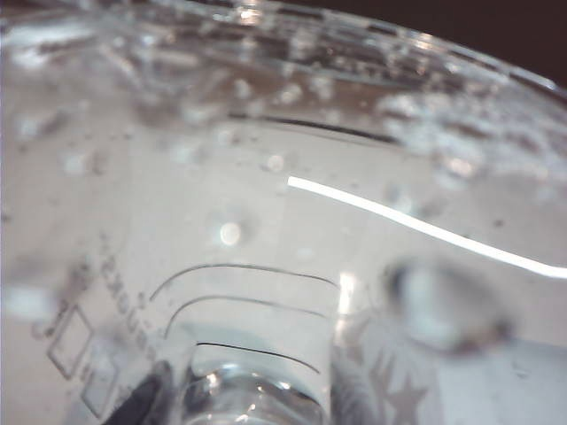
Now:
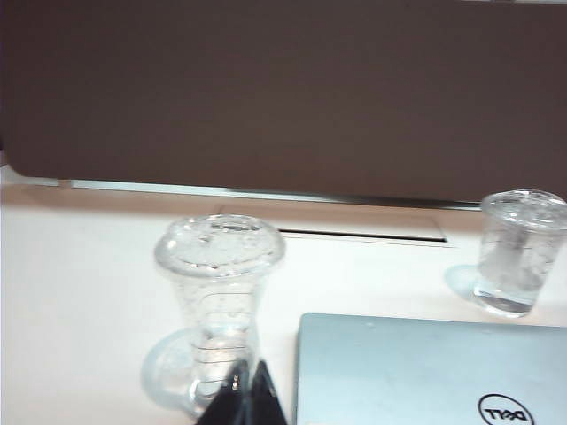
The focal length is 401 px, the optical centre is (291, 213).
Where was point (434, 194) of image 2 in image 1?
out of view
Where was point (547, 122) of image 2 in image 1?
out of view
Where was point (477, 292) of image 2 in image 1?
out of view
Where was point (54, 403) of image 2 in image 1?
out of view
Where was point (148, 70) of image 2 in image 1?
out of view
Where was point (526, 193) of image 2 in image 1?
out of view
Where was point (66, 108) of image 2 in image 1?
out of view
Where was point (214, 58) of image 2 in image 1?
out of view
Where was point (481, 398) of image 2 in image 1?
out of view
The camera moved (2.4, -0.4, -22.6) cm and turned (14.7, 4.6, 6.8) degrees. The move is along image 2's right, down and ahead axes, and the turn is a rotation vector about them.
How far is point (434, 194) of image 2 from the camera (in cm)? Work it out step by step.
In image 1: out of view, so can't triangulate
Estimated depth ≈ 74.1 cm
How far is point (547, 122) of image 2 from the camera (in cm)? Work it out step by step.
In image 1: out of view, so can't triangulate
Estimated depth ≈ 66.6 cm
